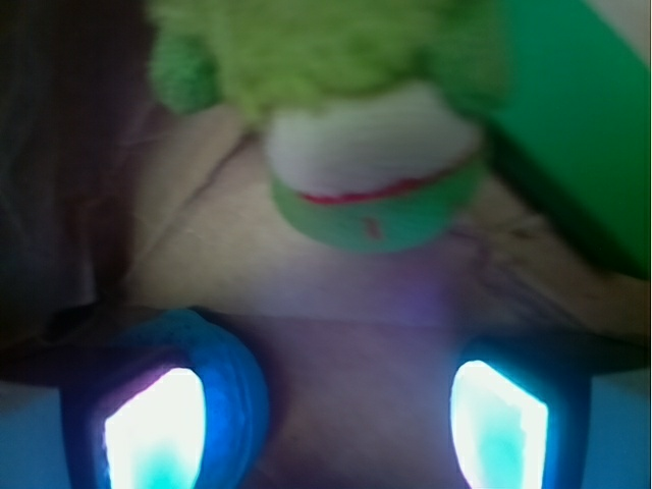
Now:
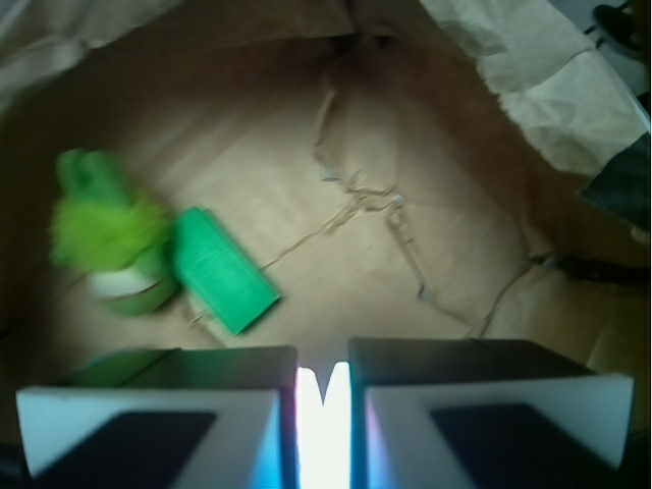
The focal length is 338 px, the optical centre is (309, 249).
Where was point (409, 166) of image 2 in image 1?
out of view
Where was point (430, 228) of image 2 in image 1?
out of view
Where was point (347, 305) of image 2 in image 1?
out of view
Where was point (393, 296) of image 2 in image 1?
out of view
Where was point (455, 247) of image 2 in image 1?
out of view
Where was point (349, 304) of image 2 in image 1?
out of view
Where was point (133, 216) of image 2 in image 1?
moved
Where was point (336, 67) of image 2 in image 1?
out of view
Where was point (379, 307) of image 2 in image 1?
out of view
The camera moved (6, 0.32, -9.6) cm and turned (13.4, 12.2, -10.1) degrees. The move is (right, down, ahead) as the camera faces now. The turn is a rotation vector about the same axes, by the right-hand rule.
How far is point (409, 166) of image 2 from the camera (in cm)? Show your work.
Match in image 1: out of view, so can't triangulate
Depth by eye: about 17.2 cm
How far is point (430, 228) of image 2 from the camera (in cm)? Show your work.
Match in image 1: out of view, so can't triangulate
Depth by eye: about 17.0 cm
